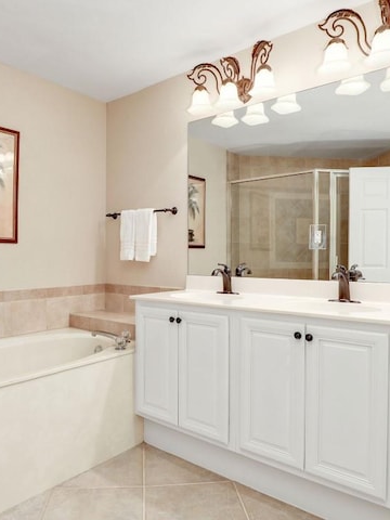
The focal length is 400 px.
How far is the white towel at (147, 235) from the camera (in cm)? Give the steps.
Endpoints: (145, 208), (145, 262)
Real size ≈ 39.0 cm
Size in pixels = 262 - 208 = 54 px
Distance from the camera = focal length * real size / size in pixels = 400 * 39.0 / 54 = 288.9 cm
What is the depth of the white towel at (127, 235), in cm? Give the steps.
Endpoints: (128, 209), (126, 260)
Real size ≈ 38.7 cm
Size in pixels = sqrt((128 - 126)^2 + (260 - 209)^2) = 51 px
Distance from the camera = focal length * real size / size in pixels = 400 * 38.7 / 51 = 303.5 cm
